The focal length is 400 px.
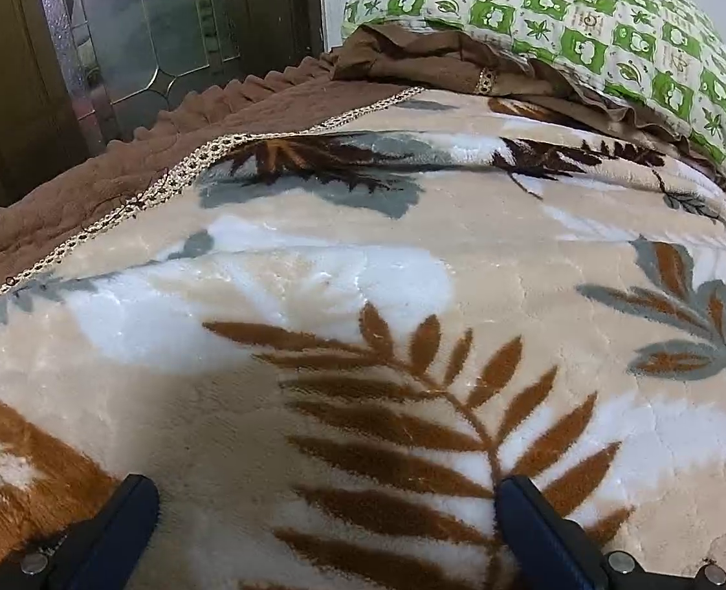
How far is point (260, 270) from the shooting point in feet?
0.510

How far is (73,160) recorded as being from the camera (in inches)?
20.43

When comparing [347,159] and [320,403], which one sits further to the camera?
[347,159]

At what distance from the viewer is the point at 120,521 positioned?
0.069 meters

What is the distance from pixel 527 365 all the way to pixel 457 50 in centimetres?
33.8

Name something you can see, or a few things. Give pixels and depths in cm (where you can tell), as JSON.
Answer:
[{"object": "wooden glass-panelled door", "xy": [120, 10]}, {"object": "leaf-patterned blanket", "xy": [391, 256], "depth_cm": 15.8}, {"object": "green patterned pillow", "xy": [572, 30]}]

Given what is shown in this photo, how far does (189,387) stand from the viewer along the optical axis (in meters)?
0.120

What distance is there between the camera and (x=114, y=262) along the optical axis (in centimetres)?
16.8

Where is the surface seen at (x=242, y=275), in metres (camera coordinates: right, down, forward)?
(-0.047, -0.008, 0.154)

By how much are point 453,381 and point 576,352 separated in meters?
0.057

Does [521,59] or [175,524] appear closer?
[175,524]

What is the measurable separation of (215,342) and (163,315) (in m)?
0.027

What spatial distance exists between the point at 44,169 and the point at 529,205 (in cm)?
68.4

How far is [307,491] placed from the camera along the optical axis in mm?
98

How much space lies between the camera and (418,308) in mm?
152

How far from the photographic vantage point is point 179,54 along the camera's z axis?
1.970ft

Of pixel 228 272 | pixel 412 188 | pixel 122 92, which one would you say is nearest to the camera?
pixel 228 272

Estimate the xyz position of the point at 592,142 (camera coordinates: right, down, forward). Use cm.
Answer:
(18.9, -13.3, 27.2)
